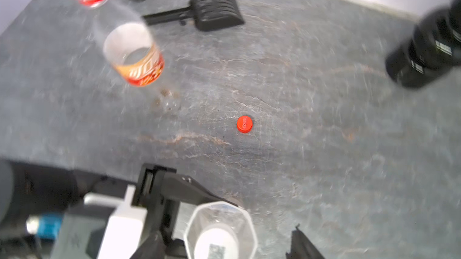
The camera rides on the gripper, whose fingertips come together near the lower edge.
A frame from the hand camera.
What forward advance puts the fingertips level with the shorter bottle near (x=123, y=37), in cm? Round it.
18 cm
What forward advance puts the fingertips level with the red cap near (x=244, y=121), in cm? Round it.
29 cm
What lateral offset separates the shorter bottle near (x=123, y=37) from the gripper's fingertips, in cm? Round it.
left: 12 cm
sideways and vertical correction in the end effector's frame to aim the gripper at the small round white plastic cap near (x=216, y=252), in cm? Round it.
left: 1 cm / down: 4 cm
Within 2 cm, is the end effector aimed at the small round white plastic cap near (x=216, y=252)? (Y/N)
N
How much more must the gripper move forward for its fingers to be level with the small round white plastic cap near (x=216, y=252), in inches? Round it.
1 in
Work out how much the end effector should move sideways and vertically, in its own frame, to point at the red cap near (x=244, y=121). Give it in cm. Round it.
right: 3 cm / down: 7 cm
